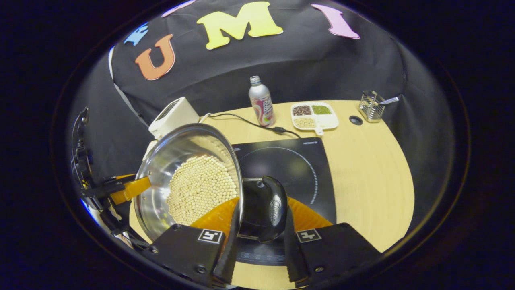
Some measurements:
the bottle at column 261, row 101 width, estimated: 6.2 cm.
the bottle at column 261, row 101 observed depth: 35.8 cm.
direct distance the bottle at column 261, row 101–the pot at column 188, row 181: 30.5 cm.
